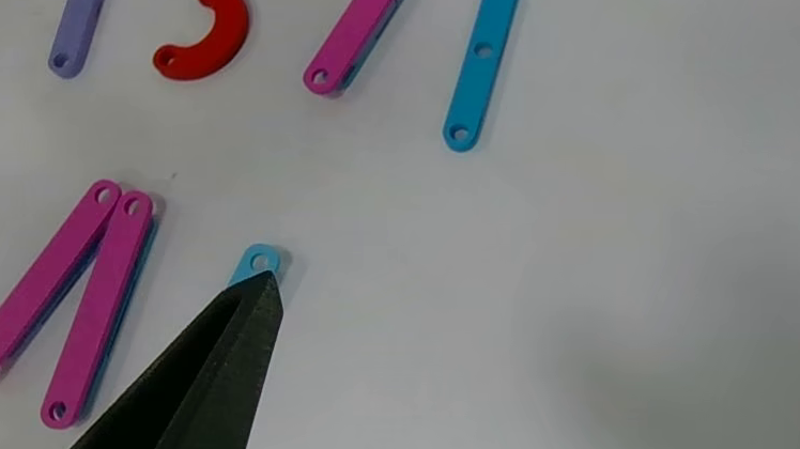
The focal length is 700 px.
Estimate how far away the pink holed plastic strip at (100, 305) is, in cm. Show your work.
Physical size ≈ 12.9 cm
Edge pixels: (56, 428), (142, 193)
Apparent size = √((142 - 56)² + (428 - 193)²) = 250 px
Distance from the camera = focal length × physical size / apparent size = 700 × 12.9 / 250 = 36.1 cm
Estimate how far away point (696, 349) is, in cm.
32.7
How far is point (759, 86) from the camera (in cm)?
35.7
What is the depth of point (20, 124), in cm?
40.8
